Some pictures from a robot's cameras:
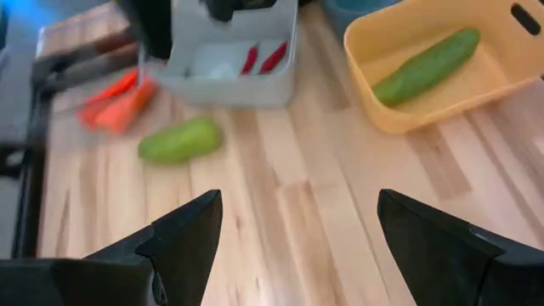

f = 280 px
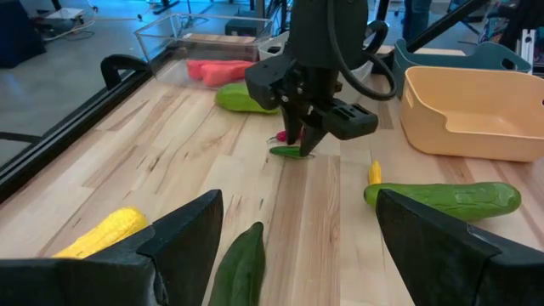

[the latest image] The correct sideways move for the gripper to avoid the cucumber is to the left.
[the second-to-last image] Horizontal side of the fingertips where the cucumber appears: right
